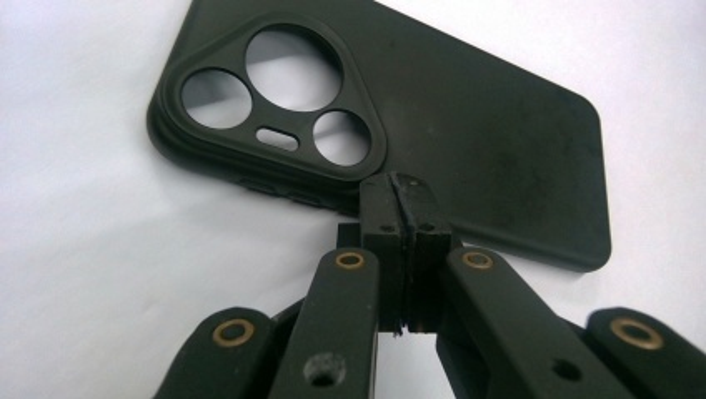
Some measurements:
case pixel: 467,142
distance camera to the point at 655,45: 21.1 cm
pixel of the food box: Food box not found
